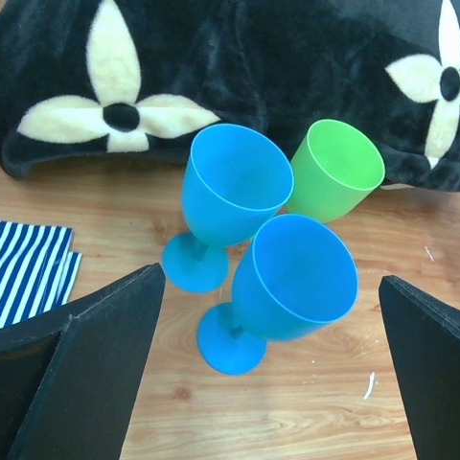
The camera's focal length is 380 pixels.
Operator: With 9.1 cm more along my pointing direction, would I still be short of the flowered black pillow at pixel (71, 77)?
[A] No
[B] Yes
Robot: [B]
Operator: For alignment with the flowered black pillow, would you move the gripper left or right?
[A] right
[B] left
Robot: [B]
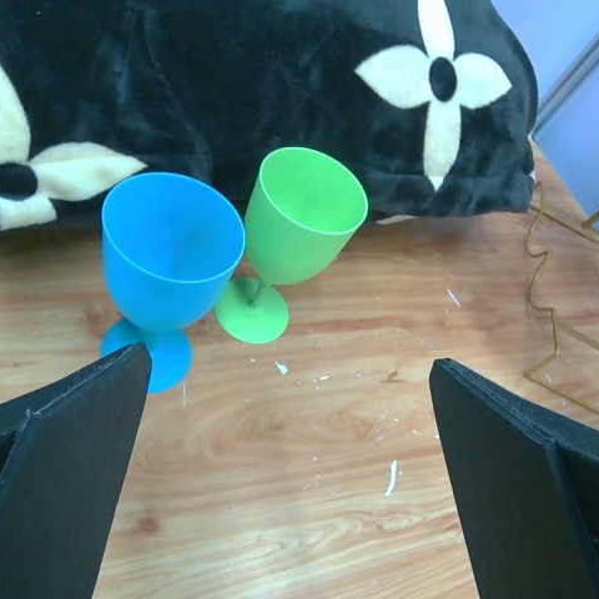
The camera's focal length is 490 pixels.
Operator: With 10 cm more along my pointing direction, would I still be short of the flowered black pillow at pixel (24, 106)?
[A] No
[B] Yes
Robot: [B]
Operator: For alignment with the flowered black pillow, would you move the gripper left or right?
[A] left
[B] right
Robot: [A]
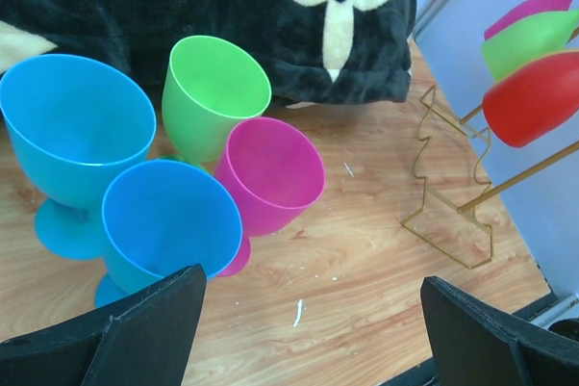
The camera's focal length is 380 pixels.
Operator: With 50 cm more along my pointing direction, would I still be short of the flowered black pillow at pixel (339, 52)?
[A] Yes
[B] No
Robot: [B]
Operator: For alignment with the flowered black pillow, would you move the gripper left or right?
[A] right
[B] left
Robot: [A]
